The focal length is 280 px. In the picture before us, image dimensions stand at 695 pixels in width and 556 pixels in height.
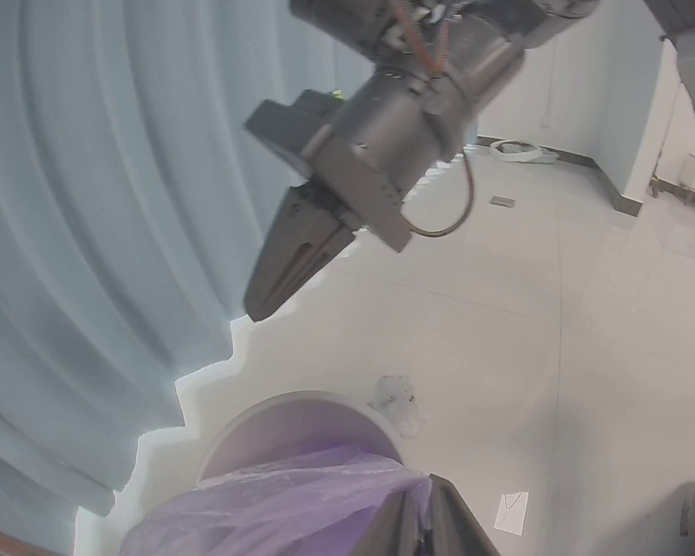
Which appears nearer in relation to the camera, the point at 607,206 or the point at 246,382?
the point at 246,382

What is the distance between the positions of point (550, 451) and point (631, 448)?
177 millimetres

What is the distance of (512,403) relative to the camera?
0.437 metres

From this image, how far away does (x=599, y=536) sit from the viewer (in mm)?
193

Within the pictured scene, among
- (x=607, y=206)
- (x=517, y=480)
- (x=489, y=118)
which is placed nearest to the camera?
(x=517, y=480)

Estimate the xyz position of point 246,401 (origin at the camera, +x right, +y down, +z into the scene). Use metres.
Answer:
(-0.228, 0.254, 0.575)

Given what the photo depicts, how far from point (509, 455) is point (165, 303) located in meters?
0.700

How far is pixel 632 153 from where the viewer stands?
3.070 feet

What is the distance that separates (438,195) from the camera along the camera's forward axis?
1.305 metres

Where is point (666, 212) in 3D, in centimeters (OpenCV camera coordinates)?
(188.7, -54.3, 105.1)

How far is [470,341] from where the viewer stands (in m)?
0.585

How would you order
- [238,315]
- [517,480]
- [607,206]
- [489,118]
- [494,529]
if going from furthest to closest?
[489,118]
[607,206]
[238,315]
[517,480]
[494,529]

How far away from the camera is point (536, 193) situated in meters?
1.272

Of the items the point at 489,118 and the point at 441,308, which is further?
the point at 489,118

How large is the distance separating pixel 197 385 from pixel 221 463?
44.2 cm

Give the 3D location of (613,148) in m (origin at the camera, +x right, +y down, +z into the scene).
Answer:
(1.546, -0.913, 1.214)

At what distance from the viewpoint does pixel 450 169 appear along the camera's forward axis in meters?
1.639

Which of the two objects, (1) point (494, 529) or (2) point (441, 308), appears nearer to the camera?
(1) point (494, 529)

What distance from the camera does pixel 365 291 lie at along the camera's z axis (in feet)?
2.621

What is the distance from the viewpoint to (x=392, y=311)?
715 millimetres

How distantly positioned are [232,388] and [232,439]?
1.223 ft

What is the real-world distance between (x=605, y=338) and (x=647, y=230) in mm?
971

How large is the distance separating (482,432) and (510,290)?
0.441 metres
